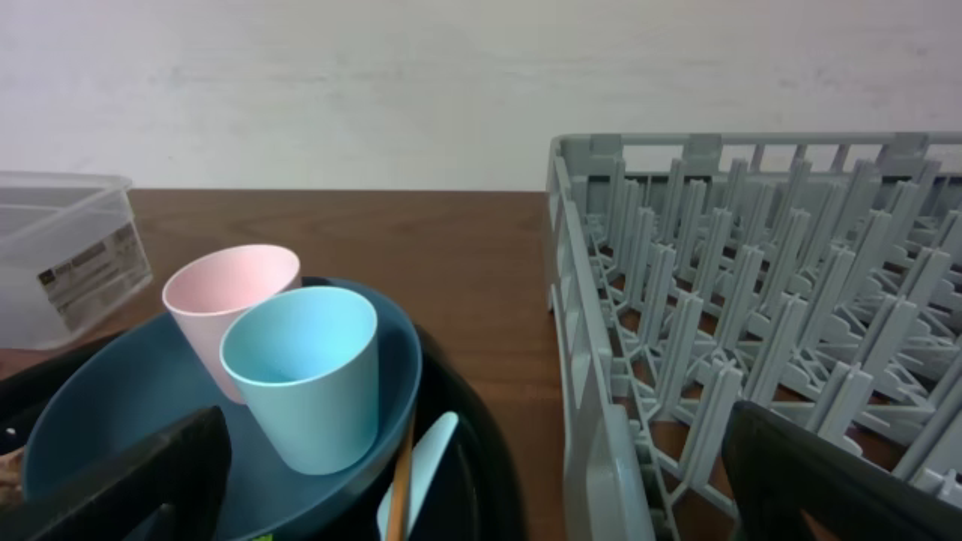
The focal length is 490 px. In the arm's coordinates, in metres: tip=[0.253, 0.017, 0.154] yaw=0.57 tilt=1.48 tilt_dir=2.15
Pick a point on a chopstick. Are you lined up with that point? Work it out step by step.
Chopstick: pixel (402, 468)
Going straight down, the gripper lands: below the image
Gap right in the image ≈ -0.045 m
Gap up in the image ≈ 0.098 m
Image right, in the arm's axes = (cos(yaw), sin(yaw)) = (cos(0.57), sin(0.57)) = (0.842, 0.540)
Image up, in the arm's axes = (-sin(yaw), cos(yaw)) = (-0.540, 0.842)
Move = gap right × image right + gap up × image up = -0.045 × (0.842, 0.540) + 0.098 × (-0.540, 0.842) = (-0.091, 0.058) m
New position = tip + move = (0.253, 0.017) + (-0.091, 0.058) = (0.162, 0.075) m
Length of the move = √((-0.091)² + 0.058²) = 0.108 m
Lined up (within 0.02 m)? 0.108 ≥ 0.02, so no
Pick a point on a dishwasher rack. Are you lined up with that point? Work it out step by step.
Dishwasher rack: pixel (753, 253)
Going straight down, the gripper lands: below the image
Gap right in the image ≈ 0.161 m
Gap up in the image ≈ 0.192 m
Image right, in the arm's axes = (cos(yaw), sin(yaw)) = (cos(0.57), sin(0.57)) = (0.842, 0.540)
Image up, in the arm's axes = (-sin(yaw), cos(yaw)) = (-0.540, 0.842)
Move = gap right × image right + gap up × image up = 0.161 × (0.842, 0.540) + 0.192 × (-0.540, 0.842) = (0.032, 0.249) m
New position = tip + move = (0.253, 0.017) + (0.032, 0.249) = (0.285, 0.266) m
Length of the move = √(0.032² + 0.249²) = 0.251 m
Lined up (within 0.02 m)? 0.251 ≥ 0.02, so no
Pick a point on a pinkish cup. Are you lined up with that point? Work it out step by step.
Pinkish cup: pixel (238, 275)
Going straight down, the gripper lands: below the image
Gap right in the image ≈ -0.156 m
Gap up in the image ≈ 0.198 m
Image right, in the arm's axes = (cos(yaw), sin(yaw)) = (cos(0.57), sin(0.57)) = (0.842, 0.540)
Image up, in the arm's axes = (-sin(yaw), cos(yaw)) = (-0.540, 0.842)
Move = gap right × image right + gap up × image up = -0.156 × (0.842, 0.540) + 0.198 × (-0.540, 0.842) = (-0.238, 0.082) m
New position = tip + move = (0.253, 0.017) + (-0.238, 0.082) = (0.015, 0.099) m
Length of the move = √((-0.238)² + 0.082²) = 0.252 m
Lined up (within 0.02 m)? 0.252 ≥ 0.02, so no
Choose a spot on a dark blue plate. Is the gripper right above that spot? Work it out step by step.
Dark blue plate: pixel (142, 383)
Going straight down, the gripper lands: below the image
Gap right in the image ≈ -0.214 m
Gap up in the image ≈ 0.156 m
Image right, in the arm's axes = (cos(yaw), sin(yaw)) = (cos(0.57), sin(0.57)) = (0.842, 0.540)
Image up, in the arm's axes = (-sin(yaw), cos(yaw)) = (-0.540, 0.842)
Move = gap right × image right + gap up × image up = -0.214 × (0.842, 0.540) + 0.156 × (-0.540, 0.842) = (-0.264, 0.016) m
New position = tip + move = (0.253, 0.017) + (-0.264, 0.016) = (-0.011, 0.033) m
Length of the move = √((-0.264)² + 0.016²) = 0.264 m
Lined up (within 0.02 m)? 0.264 ≥ 0.02, so no
